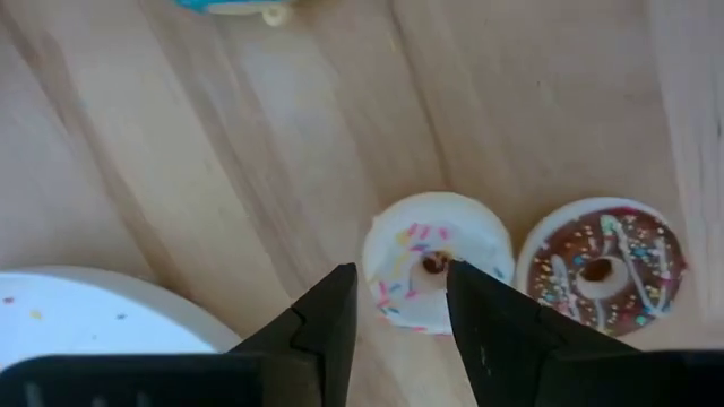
Tell me the sideways distance I'd have to cover to line up with the tiny whitish-pink donut located at [436, 262]. Answer in centimetres. Leave out the unit. Use signs: + is right.
+1.3
Give the lateral move that would center the gripper on the tiny brown donut located at [602, 268]. Answer in centimetres. Leave out the unit. Count right as positive.
+6.5
what's the forward distance to the tiny brown donut located at [602, 268] from the fingertips along the gripper's axis
Answer in centimetres. Leave out the unit.
0.5
